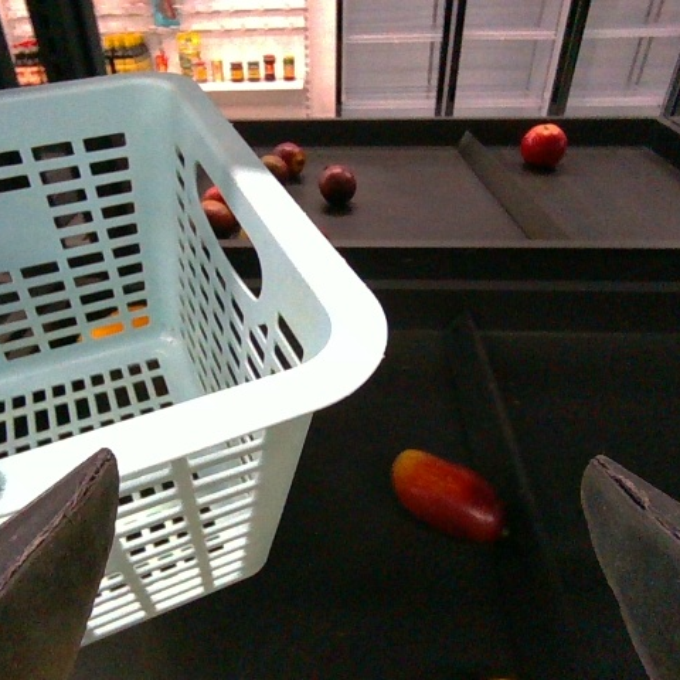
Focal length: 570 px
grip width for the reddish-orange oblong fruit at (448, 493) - 6.8cm
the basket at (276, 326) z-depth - 23.8cm
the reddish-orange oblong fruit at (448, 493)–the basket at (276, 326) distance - 37.6cm
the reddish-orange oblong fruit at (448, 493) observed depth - 54.7cm
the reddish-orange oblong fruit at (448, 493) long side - 11.2cm
